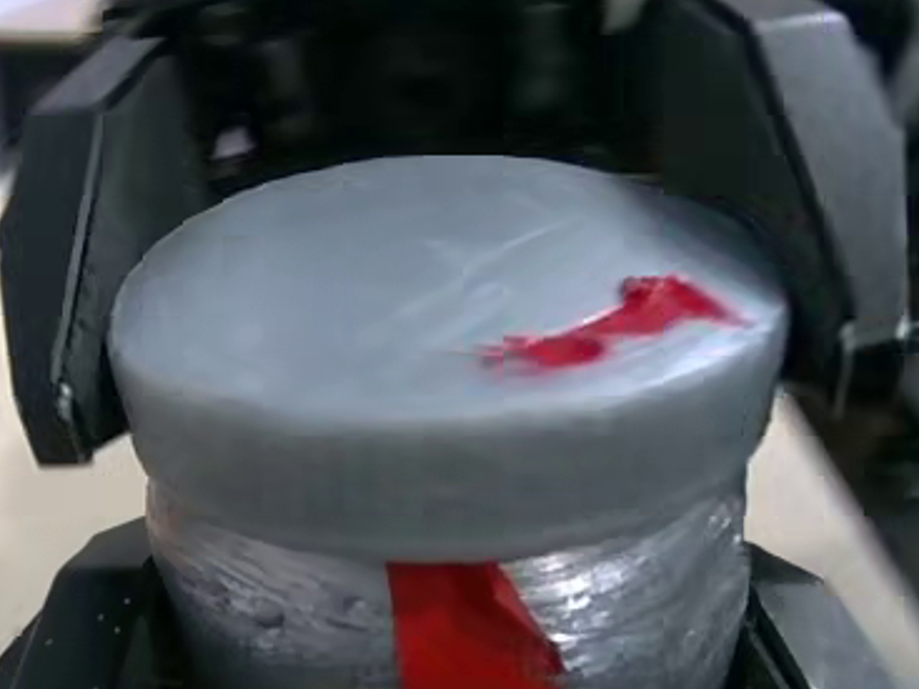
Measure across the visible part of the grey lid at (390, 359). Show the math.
Physical size ~ 4.3 cm
Edge pixels: (113, 359), (780, 359)
Apparent size = 780 - 113 = 667 px
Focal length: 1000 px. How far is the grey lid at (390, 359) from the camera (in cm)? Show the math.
Depth = focal length * physical size / apparent size = 1000 * 4.3 / 667 = 6.4 cm
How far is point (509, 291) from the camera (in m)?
0.066
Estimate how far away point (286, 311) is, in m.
0.067
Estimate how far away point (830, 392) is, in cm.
6.5
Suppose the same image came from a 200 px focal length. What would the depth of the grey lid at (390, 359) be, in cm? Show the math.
Depth = focal length * physical size / apparent size = 200 * 4.3 / 667 = 1.3 cm
